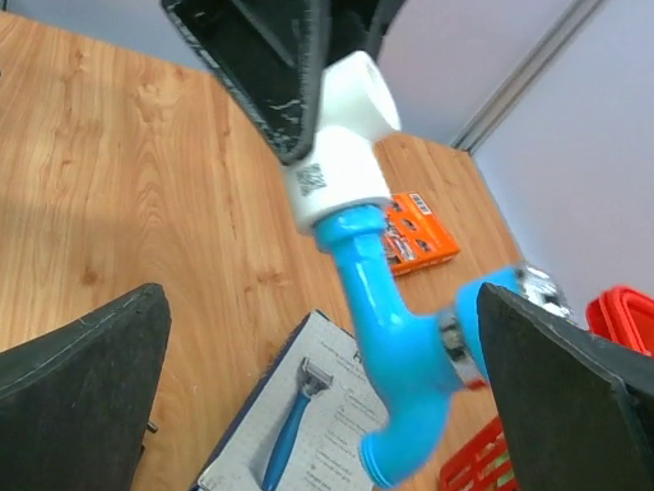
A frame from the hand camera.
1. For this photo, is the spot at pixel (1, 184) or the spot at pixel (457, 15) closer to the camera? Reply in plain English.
Between the spot at pixel (457, 15) and the spot at pixel (1, 184), the nearer to the camera turns out to be the spot at pixel (1, 184).
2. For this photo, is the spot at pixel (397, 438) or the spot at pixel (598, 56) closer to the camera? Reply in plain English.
Between the spot at pixel (598, 56) and the spot at pixel (397, 438), the nearer to the camera turns out to be the spot at pixel (397, 438).
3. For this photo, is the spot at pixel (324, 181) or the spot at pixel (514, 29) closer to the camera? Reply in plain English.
Between the spot at pixel (514, 29) and the spot at pixel (324, 181), the nearer to the camera turns out to be the spot at pixel (324, 181).
